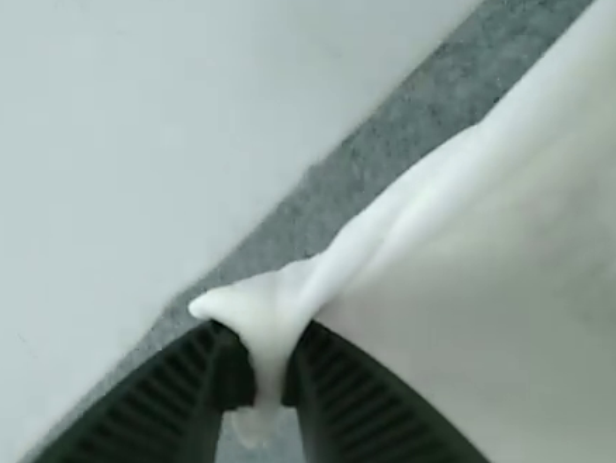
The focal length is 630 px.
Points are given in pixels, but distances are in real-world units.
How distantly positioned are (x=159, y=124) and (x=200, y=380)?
207 mm

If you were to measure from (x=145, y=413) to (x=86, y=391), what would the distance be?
312 millimetres

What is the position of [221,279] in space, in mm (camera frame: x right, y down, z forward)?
(-48, 26, 351)

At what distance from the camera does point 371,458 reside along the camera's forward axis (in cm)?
9.3

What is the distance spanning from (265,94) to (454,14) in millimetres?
102

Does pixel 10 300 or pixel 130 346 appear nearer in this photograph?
pixel 10 300

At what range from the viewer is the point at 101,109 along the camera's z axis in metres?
0.281

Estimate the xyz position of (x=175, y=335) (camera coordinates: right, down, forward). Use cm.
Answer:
(-7.5, 5.9, 35.9)

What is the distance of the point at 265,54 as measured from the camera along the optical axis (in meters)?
0.291

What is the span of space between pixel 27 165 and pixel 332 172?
0.485ft

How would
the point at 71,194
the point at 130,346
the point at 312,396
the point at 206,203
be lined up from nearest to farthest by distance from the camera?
the point at 312,396 → the point at 71,194 → the point at 206,203 → the point at 130,346

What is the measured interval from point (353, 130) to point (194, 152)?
0.276 ft

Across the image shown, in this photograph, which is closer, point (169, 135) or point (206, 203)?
point (169, 135)

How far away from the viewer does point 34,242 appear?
312 millimetres

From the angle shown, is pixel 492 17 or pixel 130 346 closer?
pixel 492 17

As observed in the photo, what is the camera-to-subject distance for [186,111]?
0.296 m

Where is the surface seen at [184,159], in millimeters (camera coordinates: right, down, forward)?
(-61, -35, 312)

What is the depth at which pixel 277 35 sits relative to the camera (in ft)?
0.945

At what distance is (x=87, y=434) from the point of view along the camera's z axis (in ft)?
0.307

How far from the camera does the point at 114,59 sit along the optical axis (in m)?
0.268

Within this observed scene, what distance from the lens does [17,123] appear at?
0.272 meters

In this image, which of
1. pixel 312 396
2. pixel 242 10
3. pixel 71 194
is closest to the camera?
pixel 312 396

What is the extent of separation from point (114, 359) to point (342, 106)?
203 mm
